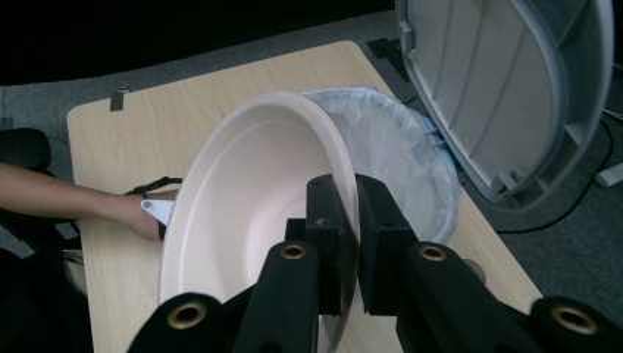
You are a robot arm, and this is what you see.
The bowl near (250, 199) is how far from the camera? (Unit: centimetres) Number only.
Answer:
19.4
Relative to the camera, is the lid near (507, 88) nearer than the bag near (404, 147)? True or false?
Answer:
true
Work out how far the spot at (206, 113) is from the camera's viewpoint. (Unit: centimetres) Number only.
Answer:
59.8
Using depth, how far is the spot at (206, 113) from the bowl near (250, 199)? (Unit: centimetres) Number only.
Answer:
45.4
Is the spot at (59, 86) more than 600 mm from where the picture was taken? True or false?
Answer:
true
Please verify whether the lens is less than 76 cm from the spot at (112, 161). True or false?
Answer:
true
